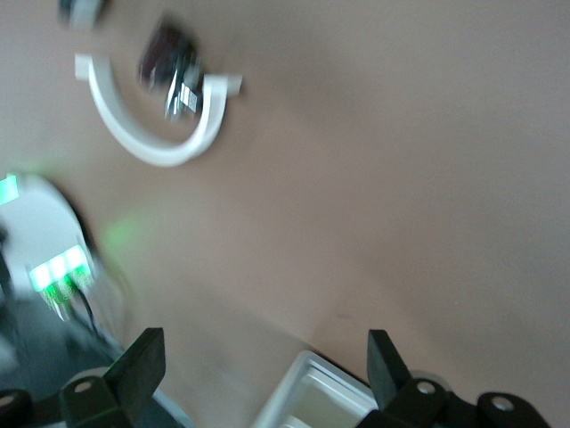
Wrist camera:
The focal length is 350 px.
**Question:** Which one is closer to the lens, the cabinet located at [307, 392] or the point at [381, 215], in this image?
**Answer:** Should be the point at [381, 215].

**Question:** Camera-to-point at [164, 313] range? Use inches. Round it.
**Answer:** Around 22in.

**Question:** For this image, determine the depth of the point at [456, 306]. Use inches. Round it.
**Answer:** It's 13in away.

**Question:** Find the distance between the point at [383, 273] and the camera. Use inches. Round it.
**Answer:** Around 13in.

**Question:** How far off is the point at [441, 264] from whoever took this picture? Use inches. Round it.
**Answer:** About 12in.

